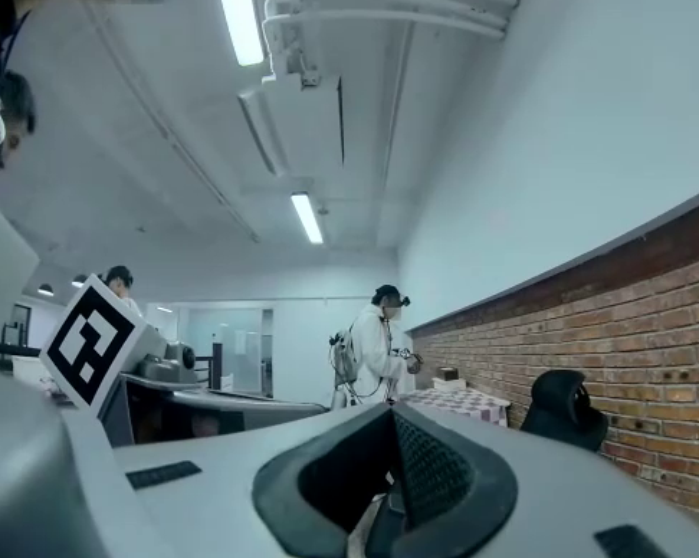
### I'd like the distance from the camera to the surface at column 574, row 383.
0.41 m.

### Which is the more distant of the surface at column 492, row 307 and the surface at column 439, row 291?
The surface at column 439, row 291.

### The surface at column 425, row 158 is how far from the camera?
2.18 m.

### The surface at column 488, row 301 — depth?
1.26 m.

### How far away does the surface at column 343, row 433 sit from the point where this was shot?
0.08 m.

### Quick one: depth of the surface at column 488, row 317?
1.32 m.

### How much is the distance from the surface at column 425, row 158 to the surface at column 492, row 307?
1.81 m.

